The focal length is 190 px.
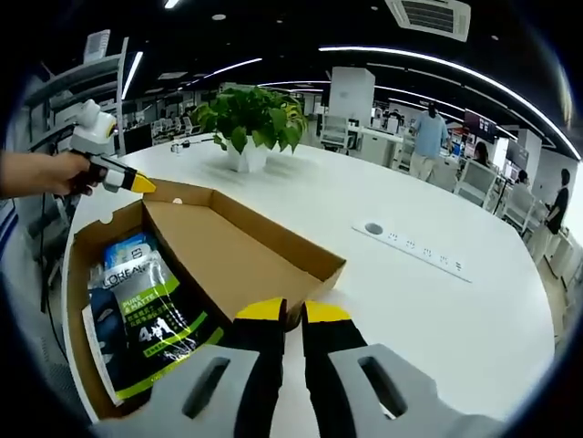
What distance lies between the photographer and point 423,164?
2035 mm

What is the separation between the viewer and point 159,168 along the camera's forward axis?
2.225ft

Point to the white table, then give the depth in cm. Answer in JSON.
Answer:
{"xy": [437, 310], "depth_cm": 20.0}

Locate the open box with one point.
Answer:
(80, 273)

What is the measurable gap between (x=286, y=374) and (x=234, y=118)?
0.575 meters

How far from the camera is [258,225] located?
11.83 inches

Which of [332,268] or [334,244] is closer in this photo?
[332,268]

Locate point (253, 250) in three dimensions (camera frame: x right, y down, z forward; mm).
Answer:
(-53, 48, 258)

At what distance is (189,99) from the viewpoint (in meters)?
5.009

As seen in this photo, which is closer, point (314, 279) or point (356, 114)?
point (314, 279)

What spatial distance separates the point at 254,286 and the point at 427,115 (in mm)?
2668

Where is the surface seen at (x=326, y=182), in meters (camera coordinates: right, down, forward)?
(0.105, -0.102, 0.582)

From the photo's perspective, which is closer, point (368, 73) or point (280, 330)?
point (280, 330)

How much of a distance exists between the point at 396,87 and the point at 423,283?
639.3cm

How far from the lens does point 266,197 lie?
0.471m

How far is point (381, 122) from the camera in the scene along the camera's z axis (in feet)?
14.663

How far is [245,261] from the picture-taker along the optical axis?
8.61 inches

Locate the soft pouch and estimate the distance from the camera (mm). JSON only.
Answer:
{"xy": [151, 305], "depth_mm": 132}

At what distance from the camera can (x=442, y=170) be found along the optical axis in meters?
1.956

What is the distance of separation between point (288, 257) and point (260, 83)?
22.173 ft
